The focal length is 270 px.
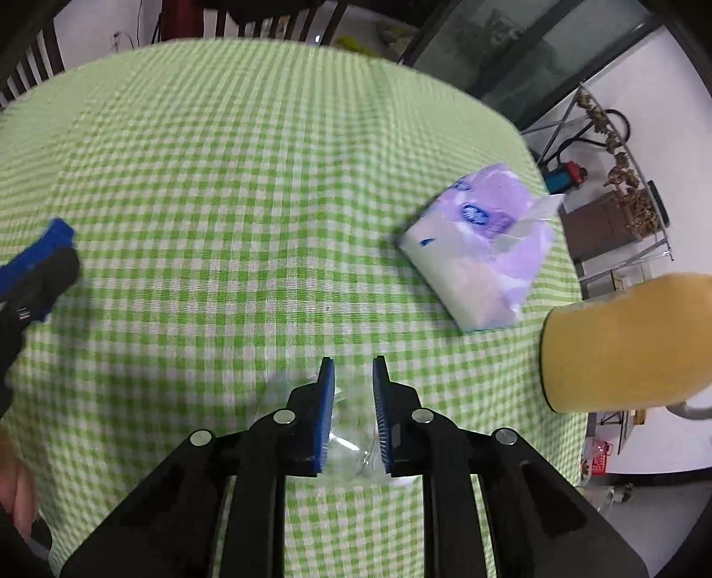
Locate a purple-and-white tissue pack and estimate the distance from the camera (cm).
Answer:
(481, 249), 16.8 cm

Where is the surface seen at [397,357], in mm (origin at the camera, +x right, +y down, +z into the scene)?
(30, 43, 187)

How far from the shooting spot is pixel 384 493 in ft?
0.522

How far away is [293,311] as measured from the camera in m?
0.169

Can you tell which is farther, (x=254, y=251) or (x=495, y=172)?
(x=495, y=172)

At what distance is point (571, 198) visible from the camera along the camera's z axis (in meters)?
1.690

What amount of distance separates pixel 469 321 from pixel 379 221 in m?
0.103

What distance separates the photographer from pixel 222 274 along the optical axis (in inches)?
6.23

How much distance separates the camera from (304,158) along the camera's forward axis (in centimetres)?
19.9

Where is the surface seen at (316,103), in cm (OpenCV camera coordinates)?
(-3.7, -18.9, 22.1)

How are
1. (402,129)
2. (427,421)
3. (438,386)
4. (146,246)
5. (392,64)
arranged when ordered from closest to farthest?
(427,421) < (146,246) < (438,386) < (402,129) < (392,64)

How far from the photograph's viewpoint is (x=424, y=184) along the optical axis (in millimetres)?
237

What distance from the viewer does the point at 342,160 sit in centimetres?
21.2

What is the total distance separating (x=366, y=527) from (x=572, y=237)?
87.11 inches

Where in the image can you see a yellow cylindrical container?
[623,343]

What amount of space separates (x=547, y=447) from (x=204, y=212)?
41.3 cm

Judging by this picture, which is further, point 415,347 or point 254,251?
point 415,347

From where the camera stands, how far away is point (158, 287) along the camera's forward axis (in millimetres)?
141

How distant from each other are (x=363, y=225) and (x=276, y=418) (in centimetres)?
15.7
